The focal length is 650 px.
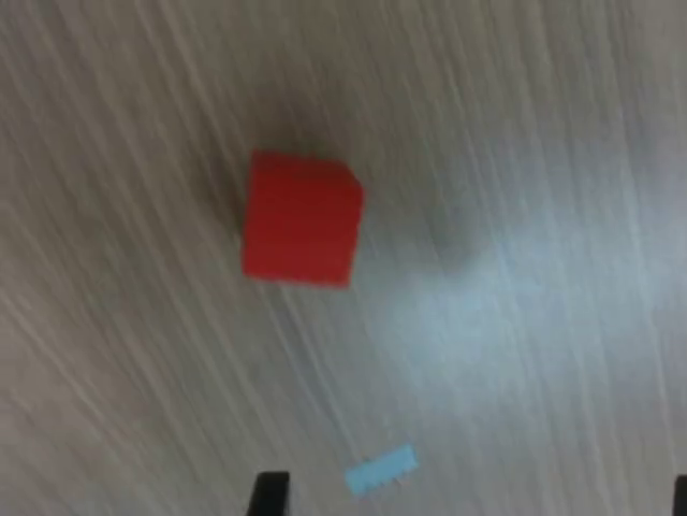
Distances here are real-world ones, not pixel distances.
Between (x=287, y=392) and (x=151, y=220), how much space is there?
0.214 ft

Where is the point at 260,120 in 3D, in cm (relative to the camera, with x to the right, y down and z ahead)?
(-2.1, -3.5, 16.4)

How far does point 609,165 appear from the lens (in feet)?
0.611

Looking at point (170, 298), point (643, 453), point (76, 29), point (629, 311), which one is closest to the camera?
point (76, 29)

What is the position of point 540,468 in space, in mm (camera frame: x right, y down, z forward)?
(67, 71, 225)

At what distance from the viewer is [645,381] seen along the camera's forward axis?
0.718 ft

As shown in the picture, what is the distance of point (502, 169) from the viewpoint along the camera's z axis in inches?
7.13

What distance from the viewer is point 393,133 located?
0.172 metres

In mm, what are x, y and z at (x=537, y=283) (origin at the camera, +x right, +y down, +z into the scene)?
(58, 7, 197)

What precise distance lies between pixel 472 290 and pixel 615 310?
4.8 centimetres

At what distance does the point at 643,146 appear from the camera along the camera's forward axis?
186 mm

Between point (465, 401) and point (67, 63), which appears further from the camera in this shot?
point (465, 401)

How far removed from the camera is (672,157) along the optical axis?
189 mm

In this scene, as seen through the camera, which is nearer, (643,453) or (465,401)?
(465,401)

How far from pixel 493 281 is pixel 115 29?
0.396 feet

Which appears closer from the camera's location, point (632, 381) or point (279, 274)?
point (279, 274)

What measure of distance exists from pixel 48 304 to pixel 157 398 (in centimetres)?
4.0

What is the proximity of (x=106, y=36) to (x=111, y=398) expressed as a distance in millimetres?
97

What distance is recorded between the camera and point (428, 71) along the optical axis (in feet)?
0.549

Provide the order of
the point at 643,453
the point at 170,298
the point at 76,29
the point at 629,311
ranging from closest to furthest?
the point at 76,29, the point at 170,298, the point at 629,311, the point at 643,453

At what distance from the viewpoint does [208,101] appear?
0.161 meters

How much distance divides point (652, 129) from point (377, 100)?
0.260 feet

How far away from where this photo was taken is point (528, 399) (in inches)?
8.39
